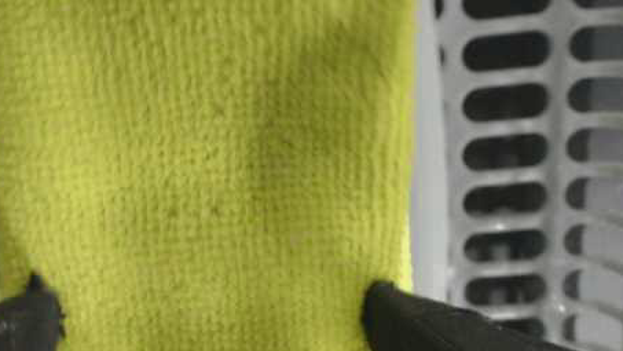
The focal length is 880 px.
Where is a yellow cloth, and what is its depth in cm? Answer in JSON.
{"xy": [198, 220], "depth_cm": 15.7}
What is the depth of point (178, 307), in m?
0.155
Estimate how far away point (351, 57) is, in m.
0.130
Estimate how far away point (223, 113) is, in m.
0.132
